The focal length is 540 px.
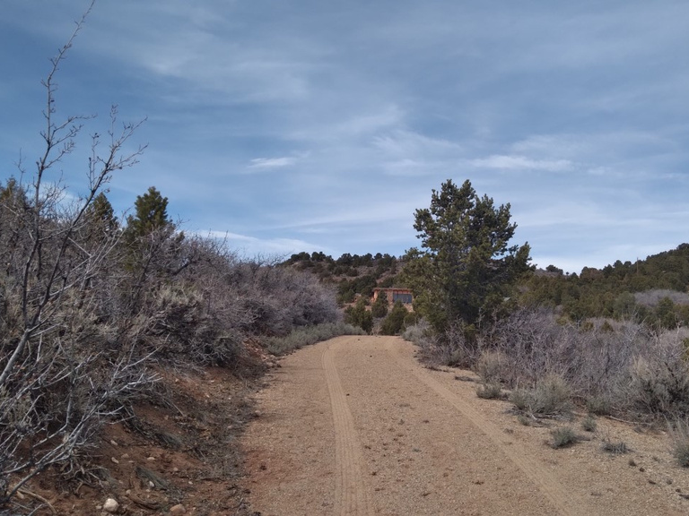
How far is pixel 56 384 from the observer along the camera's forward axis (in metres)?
6.34

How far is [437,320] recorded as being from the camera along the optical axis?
17.8 metres

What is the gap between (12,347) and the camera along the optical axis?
6.16 metres

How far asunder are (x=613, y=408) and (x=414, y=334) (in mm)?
13464

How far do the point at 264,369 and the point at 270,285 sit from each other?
13623mm

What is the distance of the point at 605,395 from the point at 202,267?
37.7ft

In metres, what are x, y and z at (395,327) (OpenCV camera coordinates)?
(3.33, 4.53, 35.22)

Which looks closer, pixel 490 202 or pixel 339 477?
pixel 339 477

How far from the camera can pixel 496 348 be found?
49.9 feet

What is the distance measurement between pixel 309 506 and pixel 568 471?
319 cm

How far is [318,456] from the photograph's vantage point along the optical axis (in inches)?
291

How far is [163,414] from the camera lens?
837cm

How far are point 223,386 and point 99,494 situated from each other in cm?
668

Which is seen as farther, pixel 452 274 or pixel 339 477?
pixel 452 274

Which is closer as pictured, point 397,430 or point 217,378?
point 397,430

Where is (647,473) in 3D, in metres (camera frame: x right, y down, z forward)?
(3.64, 2.60, 6.28)

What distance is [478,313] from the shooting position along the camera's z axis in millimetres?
17711

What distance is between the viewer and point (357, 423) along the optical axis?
9173 mm

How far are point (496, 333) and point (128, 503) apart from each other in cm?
1335

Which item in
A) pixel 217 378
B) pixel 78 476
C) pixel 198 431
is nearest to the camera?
pixel 78 476

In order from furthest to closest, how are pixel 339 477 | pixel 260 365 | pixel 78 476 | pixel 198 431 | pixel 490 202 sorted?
pixel 490 202 → pixel 260 365 → pixel 198 431 → pixel 339 477 → pixel 78 476

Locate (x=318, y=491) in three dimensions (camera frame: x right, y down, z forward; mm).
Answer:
(-277, 2607, 6101)

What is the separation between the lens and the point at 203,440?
26.2 ft
